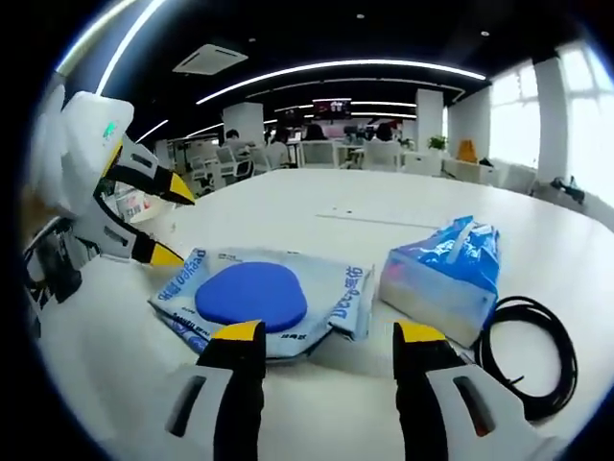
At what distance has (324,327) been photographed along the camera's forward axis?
0.389 feet

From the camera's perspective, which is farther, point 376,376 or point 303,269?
point 303,269

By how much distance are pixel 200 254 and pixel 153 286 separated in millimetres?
86

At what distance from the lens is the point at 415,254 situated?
147 mm

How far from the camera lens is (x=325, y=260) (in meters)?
0.20

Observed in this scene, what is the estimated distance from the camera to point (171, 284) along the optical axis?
6.46 inches

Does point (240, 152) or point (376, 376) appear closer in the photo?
point (376, 376)

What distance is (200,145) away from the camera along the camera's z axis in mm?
4235

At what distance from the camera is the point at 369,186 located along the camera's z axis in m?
0.59

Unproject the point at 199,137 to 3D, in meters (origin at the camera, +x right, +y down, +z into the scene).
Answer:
(-3.433, -2.634, 4.343)

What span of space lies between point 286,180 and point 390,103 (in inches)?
214.45

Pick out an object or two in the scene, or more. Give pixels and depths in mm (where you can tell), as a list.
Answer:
- coiled black cable [526,357]
- broad white tabletop [317,206]: 425 mm
- blue tissue pack [443,277]: 127 mm
- wipes pack [262,300]: 154 mm

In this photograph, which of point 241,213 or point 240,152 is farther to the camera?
point 240,152

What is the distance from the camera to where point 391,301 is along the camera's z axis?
0.531ft

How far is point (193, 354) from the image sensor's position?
0.381 ft

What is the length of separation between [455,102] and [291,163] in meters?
5.15

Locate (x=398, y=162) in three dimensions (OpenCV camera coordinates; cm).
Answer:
(102.8, -98.3, 256.5)

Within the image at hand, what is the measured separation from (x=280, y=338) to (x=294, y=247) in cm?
15.9
